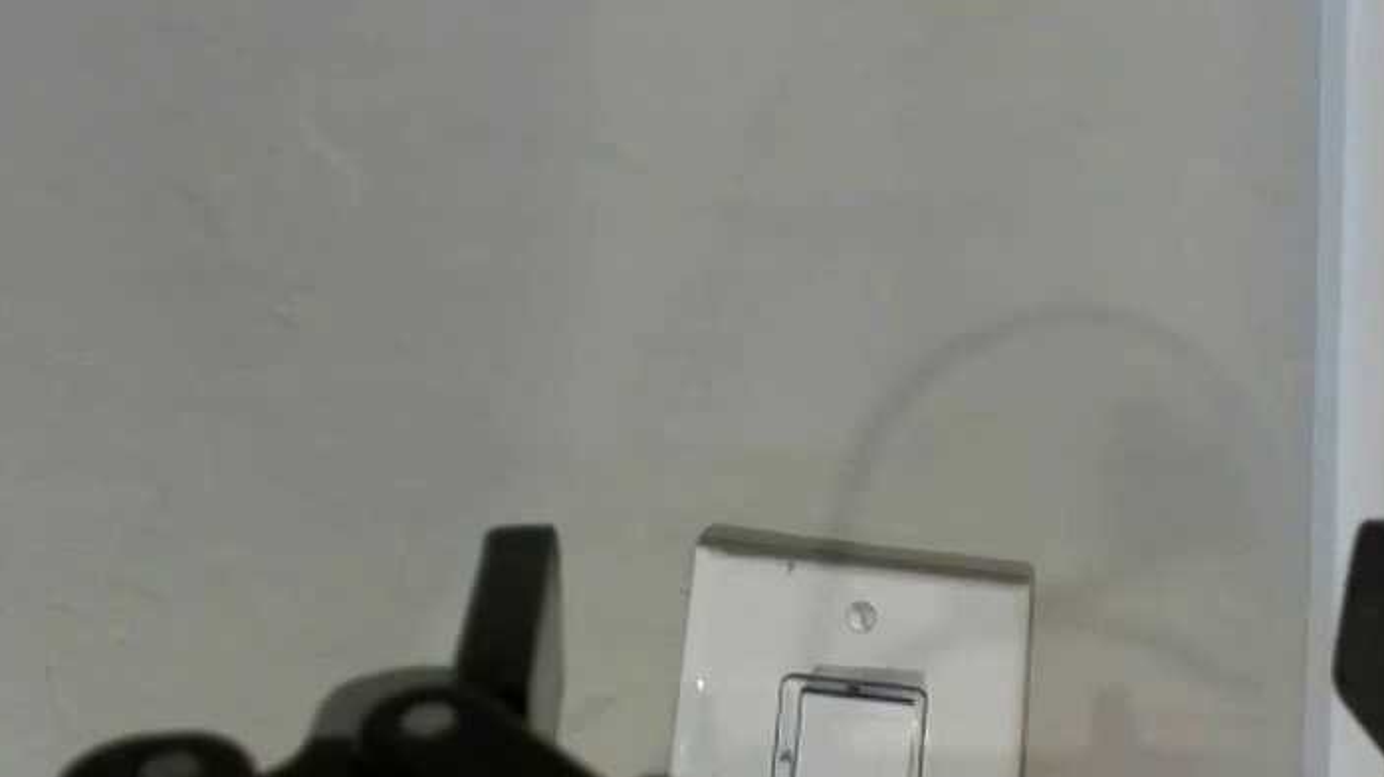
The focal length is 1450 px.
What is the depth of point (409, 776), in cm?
10.8
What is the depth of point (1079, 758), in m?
0.339
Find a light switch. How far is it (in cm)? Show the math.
Position in the image: (966, 700)
Edge pixels: (678, 700), (1023, 743)
Size in the image = √((1023 - 678)² + (743 - 700)²) = 348 px
Real size ≈ 7.9 cm
Distance from the camera = focal length × real size / size in the image = 1450 × 7.9 / 348 = 32.9 cm
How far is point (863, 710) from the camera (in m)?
0.332
